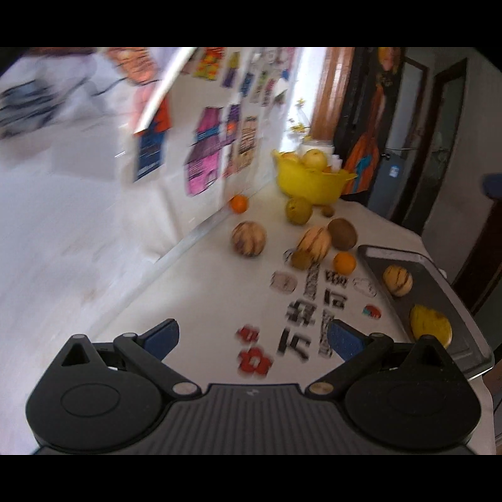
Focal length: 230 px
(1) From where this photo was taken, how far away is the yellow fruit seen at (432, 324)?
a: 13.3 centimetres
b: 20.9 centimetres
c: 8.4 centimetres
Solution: b: 20.9 centimetres
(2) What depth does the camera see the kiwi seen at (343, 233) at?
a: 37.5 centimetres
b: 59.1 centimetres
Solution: a: 37.5 centimetres
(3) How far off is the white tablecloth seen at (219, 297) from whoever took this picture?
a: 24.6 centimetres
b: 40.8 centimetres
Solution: a: 24.6 centimetres
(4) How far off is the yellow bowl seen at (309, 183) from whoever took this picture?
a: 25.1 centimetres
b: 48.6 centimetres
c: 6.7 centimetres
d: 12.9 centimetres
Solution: b: 48.6 centimetres
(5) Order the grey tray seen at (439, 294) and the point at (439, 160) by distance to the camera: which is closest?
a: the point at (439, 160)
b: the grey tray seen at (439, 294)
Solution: b: the grey tray seen at (439, 294)
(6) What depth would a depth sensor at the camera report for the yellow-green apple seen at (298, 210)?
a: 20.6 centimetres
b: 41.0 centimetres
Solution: b: 41.0 centimetres
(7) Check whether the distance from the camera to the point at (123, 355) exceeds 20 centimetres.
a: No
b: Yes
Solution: a: No
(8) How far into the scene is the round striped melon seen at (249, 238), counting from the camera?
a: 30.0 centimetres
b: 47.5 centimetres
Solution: a: 30.0 centimetres
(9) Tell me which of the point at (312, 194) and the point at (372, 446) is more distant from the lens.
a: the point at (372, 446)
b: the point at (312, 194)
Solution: b: the point at (312, 194)
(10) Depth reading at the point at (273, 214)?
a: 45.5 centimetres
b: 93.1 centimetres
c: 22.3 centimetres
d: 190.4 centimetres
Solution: a: 45.5 centimetres
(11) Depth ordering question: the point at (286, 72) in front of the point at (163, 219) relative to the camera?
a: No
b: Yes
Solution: a: No
